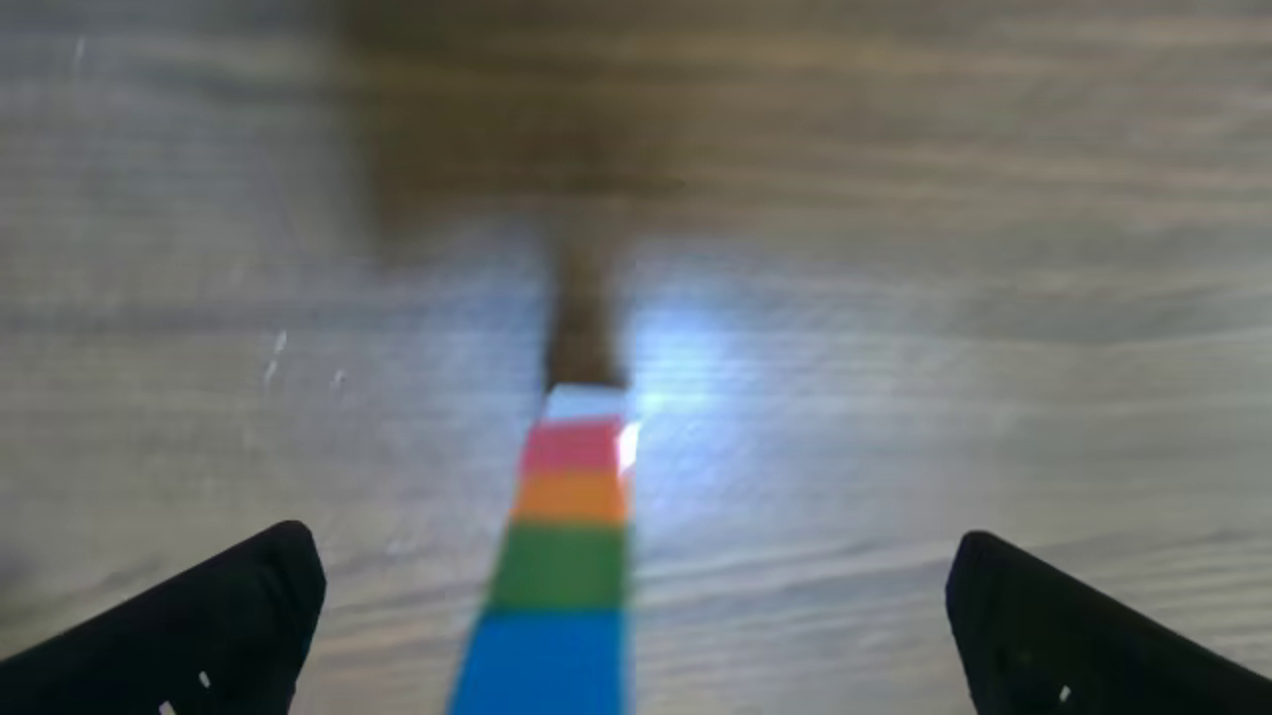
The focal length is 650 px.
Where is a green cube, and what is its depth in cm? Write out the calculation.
Position in the image: (563, 563)
Edges: (499, 567), (625, 567)
Size in pixels = 625 − 499 = 126 px
Actual size ≈ 2.4 cm
Depth = focal length × actual size ÷ size in pixels = 650 × 2.4 ÷ 126 = 12.4 cm
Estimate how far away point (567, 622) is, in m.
0.108
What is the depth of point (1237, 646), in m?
0.250
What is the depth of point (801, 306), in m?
0.200
